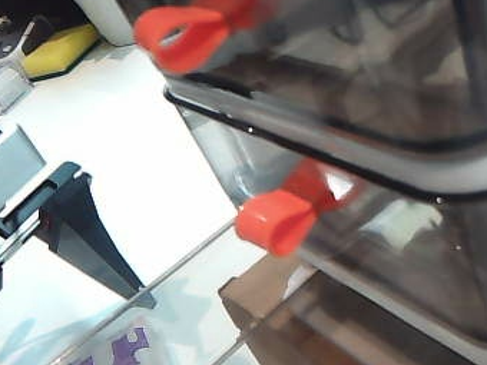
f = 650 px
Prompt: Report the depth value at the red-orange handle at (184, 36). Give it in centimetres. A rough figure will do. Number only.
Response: 13

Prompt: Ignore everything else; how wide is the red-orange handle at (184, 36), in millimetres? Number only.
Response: 18

